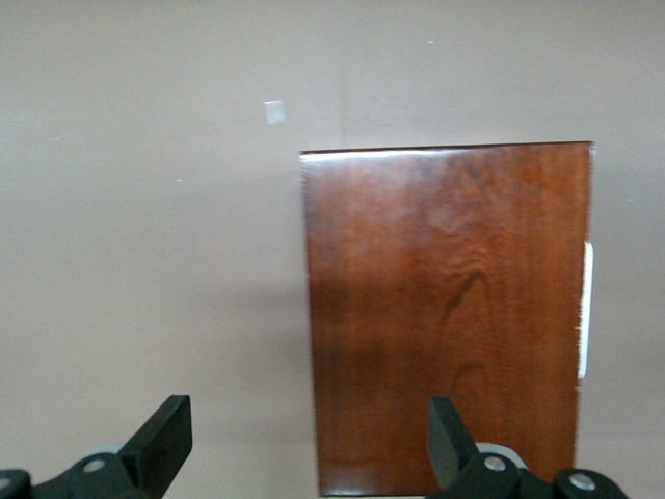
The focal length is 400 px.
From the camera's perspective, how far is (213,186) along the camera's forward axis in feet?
1.878

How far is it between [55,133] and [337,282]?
0.486 m

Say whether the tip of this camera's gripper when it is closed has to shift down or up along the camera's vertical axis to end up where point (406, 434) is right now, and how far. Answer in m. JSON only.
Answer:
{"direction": "down", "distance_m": 0.115}

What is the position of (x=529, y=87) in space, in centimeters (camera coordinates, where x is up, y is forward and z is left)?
(22.4, 54.0, -26.2)

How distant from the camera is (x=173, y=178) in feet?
1.878

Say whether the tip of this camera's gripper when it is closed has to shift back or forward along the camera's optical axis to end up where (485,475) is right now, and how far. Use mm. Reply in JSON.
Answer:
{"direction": "back", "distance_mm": 65}

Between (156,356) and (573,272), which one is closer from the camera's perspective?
(573,272)

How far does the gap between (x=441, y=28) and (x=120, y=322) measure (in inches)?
24.50

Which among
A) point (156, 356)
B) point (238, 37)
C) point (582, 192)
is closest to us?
point (582, 192)

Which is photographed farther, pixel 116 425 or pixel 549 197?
pixel 116 425

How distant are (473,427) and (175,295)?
0.440 m

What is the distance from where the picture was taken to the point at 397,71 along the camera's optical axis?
21.33 inches

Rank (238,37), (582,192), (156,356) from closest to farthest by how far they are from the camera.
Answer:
(582,192)
(238,37)
(156,356)

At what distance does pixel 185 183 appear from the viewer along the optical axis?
57.3cm

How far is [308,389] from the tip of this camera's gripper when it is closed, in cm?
47.2

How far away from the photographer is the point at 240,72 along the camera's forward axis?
1.798 ft

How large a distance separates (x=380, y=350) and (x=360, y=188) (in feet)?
0.502

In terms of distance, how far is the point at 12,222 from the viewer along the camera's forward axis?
23.17 inches

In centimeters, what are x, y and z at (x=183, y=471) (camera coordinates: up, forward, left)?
(-34.8, 63.9, 24.4)

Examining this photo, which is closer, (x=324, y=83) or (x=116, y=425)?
(x=324, y=83)

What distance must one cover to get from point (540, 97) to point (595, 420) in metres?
0.485

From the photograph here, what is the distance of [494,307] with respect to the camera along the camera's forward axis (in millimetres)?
372

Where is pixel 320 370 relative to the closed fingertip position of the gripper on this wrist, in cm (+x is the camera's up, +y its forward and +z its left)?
(-5.0, 22.3, 0.4)

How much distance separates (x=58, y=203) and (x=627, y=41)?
817mm

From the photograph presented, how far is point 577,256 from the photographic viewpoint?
362 mm

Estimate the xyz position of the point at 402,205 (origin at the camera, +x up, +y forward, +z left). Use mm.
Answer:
(44, 361, -60)

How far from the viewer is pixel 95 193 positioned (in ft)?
1.898
